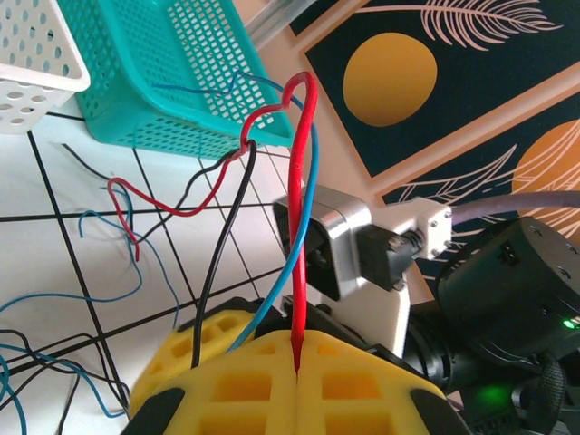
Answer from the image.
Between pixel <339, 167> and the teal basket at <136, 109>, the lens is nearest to the teal basket at <136, 109>.
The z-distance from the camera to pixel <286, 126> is 0.47 metres.
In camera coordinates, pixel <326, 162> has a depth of 0.76 metres.
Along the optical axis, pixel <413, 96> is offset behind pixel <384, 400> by 0.62 metres.
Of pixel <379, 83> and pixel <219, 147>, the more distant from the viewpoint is pixel <379, 83>.
